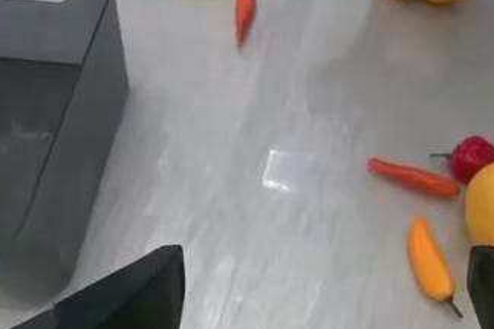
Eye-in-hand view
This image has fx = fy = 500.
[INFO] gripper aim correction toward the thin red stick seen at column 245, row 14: 4.1 centimeters to the left, 5.3 centimeters up.
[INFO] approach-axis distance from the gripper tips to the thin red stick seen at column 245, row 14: 30.5 centimeters.
